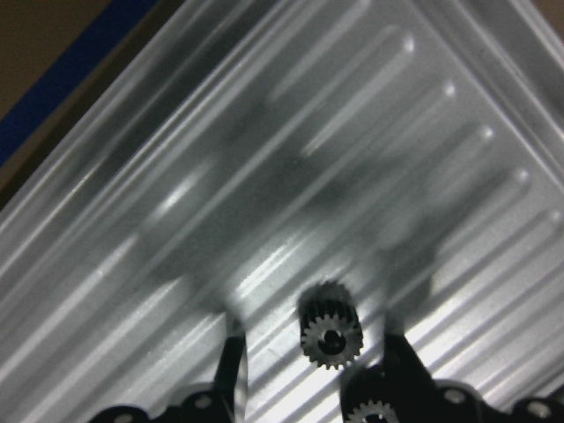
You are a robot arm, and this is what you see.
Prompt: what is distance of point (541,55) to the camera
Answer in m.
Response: 0.124m

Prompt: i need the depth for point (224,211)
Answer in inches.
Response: 5.6in

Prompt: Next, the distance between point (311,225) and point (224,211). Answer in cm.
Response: 3.1cm

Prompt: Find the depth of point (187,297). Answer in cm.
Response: 14.9cm

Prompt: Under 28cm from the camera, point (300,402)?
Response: yep

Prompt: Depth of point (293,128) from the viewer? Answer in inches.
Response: 5.3in

